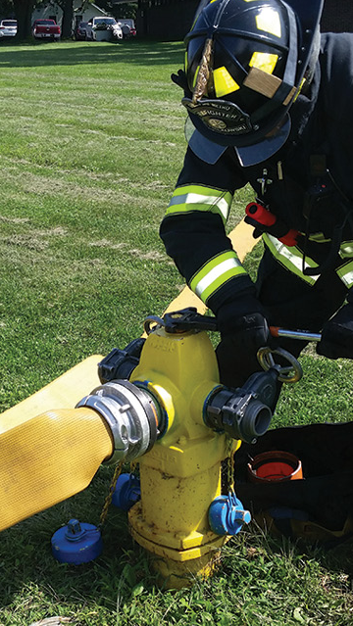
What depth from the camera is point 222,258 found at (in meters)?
2.80

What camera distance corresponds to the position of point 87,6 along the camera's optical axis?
6220cm

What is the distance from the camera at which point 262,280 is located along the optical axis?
339 centimetres

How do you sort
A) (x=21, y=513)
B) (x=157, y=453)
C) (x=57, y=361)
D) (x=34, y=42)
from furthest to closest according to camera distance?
1. (x=34, y=42)
2. (x=57, y=361)
3. (x=157, y=453)
4. (x=21, y=513)

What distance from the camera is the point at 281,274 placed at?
10.9 ft

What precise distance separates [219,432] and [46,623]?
2.85ft

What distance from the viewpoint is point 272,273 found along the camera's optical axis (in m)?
3.36

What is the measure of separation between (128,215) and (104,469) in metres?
4.42

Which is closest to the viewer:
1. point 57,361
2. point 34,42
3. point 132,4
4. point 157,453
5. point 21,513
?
point 21,513

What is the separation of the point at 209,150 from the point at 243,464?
1333 millimetres

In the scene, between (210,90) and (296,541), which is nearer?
(210,90)

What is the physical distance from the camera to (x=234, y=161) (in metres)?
2.92

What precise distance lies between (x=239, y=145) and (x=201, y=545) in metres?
1.31

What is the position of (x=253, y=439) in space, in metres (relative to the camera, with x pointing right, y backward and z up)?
(0.23, -2.38, -0.38)

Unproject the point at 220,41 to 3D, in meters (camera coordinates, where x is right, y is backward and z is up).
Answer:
(0.12, -2.44, 0.79)

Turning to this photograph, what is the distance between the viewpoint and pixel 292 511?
3.01 metres

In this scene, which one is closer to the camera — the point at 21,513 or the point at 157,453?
the point at 21,513

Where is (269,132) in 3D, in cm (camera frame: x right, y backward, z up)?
(29, -259, 56)

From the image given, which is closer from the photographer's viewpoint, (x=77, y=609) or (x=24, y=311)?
(x=77, y=609)

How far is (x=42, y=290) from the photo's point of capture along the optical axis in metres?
5.85

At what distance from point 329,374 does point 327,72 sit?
2.18 m

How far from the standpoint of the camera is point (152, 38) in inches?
1628

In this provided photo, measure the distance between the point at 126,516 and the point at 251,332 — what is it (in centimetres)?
99
